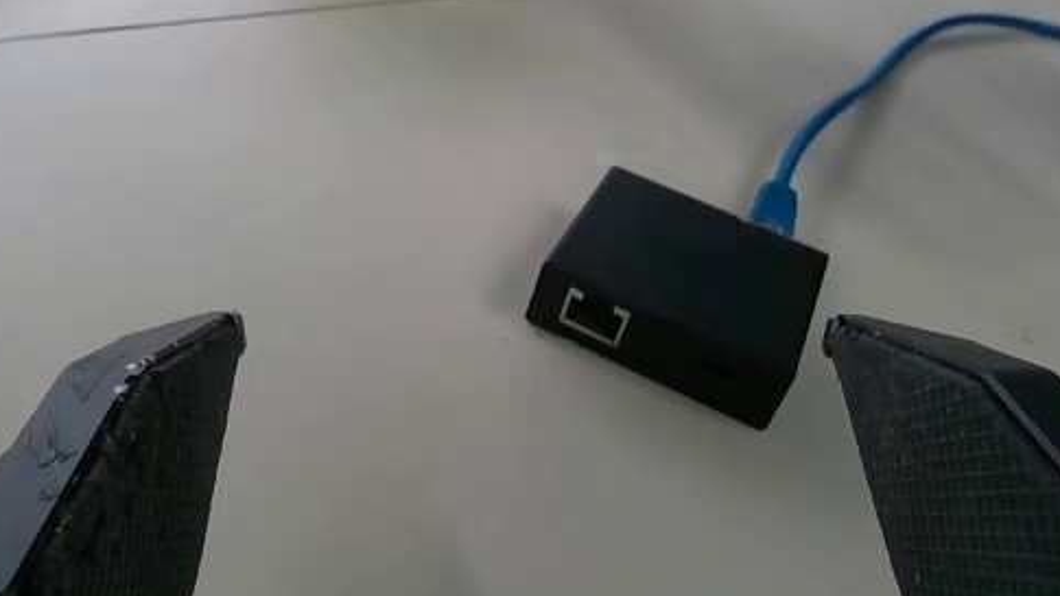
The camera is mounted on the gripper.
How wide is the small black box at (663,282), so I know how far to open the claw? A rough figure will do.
2 in

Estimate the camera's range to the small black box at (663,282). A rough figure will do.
7 in

